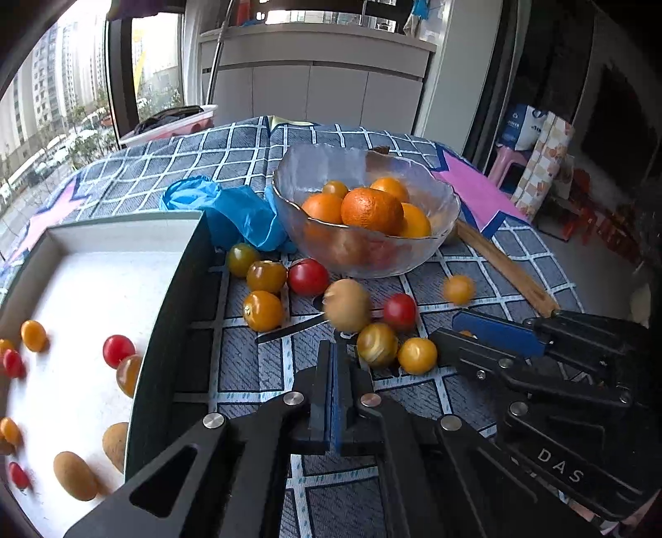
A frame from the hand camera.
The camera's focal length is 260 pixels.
Question: Estimate how far from the lens the point at (455, 254) is. Report lengths in inches. Reply in plain English.
Answer: Approximately 7.5 inches.

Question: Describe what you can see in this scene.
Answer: A table covered with a checked cloth holds a clear bowl of orange fruit, with small red, yellow and brown round items scattered in front of it. A pale tray on the left holds more of these small items, and a crumpled blue plastic item lies near the bowl. A black gripper reaches in from the bottom, and a window on the left looks out on tall buildings.

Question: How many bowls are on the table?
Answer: There is one bowl on the table.

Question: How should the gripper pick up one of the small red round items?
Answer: Close the jaws slowly around its sides with light force, so that it isn't crushed and doesn't roll away.

Question: Find the depth of the spot near (346, 305). Report lengths in inches. Reply in plain English.
Answer: 4.1 inches or so.

